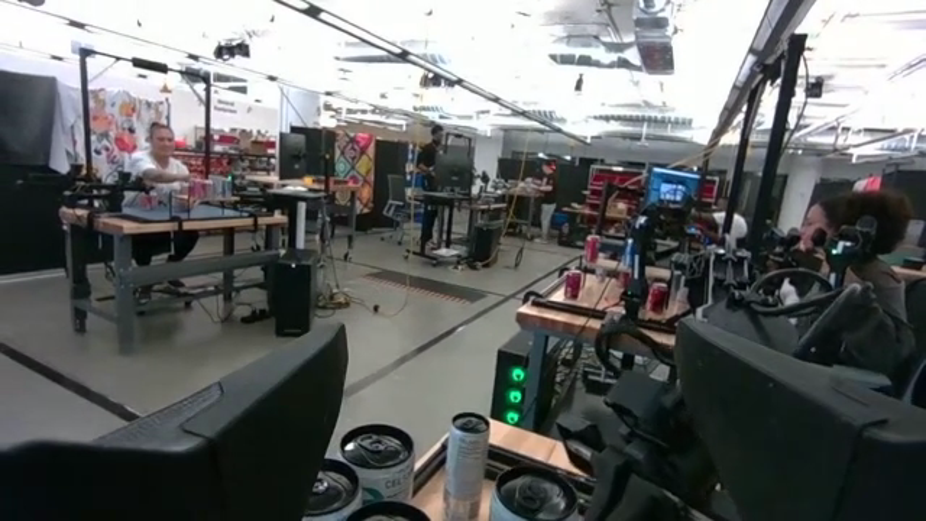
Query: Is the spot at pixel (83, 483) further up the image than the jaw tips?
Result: No.
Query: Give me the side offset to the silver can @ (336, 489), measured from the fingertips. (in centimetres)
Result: That's 9.2 cm left.
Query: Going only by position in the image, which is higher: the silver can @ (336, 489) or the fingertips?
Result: In the image, the fingertips appear higher than the silver can @ (336, 489).
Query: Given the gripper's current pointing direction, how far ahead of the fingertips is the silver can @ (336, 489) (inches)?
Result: 5.2 in.
